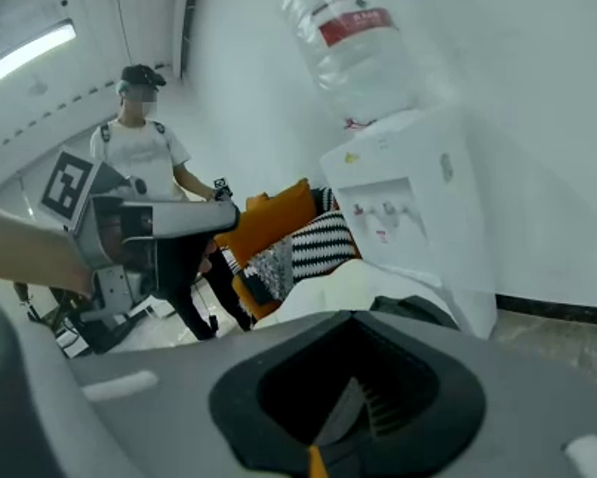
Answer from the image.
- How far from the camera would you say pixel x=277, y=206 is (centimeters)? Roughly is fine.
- about 107 centimeters
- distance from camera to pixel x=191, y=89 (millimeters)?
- about 2742 millimeters
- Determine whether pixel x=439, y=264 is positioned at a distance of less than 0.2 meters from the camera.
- no
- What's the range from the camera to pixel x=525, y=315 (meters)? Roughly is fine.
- about 0.58 meters
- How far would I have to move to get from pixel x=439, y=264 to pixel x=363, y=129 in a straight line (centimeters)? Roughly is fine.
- about 37 centimeters
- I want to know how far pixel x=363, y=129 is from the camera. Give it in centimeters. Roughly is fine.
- about 48 centimeters
